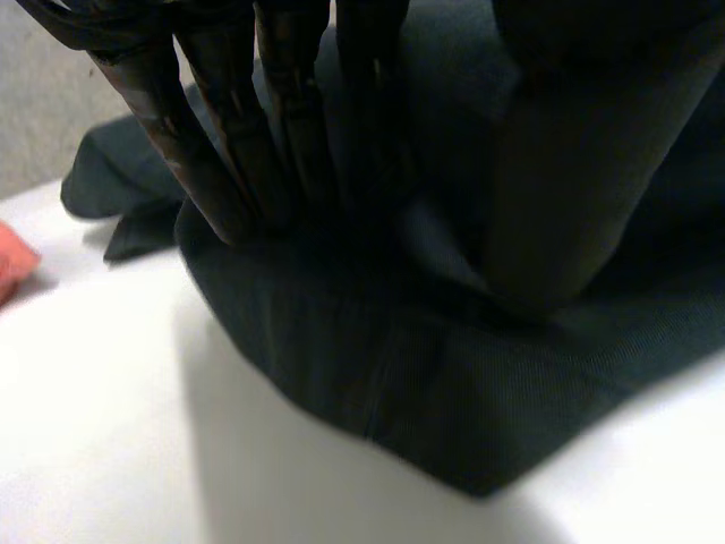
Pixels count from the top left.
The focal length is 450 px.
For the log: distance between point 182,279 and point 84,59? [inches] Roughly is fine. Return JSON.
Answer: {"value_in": 18}
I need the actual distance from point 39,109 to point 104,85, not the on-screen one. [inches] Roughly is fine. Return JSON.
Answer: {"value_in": 3}
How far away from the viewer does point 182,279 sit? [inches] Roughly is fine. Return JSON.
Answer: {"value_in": 9}
